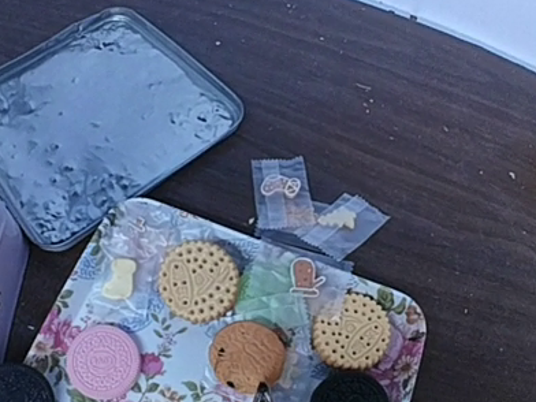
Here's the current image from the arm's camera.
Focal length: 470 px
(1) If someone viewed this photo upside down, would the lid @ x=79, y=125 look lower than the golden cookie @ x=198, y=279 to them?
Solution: yes
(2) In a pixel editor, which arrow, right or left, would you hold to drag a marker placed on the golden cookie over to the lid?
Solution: left
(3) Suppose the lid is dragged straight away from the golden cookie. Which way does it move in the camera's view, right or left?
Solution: left
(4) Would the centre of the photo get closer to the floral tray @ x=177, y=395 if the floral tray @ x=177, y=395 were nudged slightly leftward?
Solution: no
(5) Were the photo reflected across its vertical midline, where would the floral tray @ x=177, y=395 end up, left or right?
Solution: right
